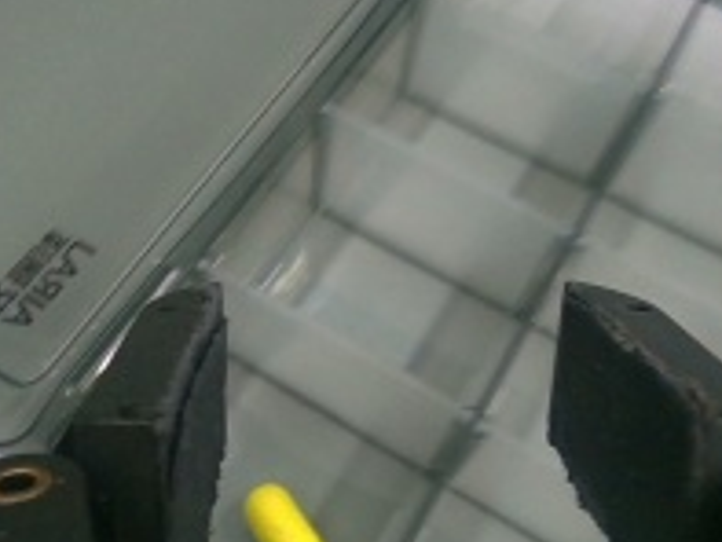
distance camera the surface at (459, 415)
Measure in cm. 15.2 cm
how much further back is the surface at (650, 104) compared to the surface at (364, 393)
Measure in cm. 2.7 cm
Say how far the surface at (364, 393) is from the surface at (500, 86). Measure in cm. 9.8 cm
ok so the surface at (705, 126) and the surface at (31, 111), which one is further away from the camera in this shot the surface at (31, 111)
What's the camera depth reading for the surface at (34, 9), in cm? 24.3 cm
Quick one: depth of the surface at (500, 86), in cm? 21.9 cm
Not the pixel distance, the real one: how far is the surface at (34, 9) from the surface at (650, 104), in cm? 18.1 cm
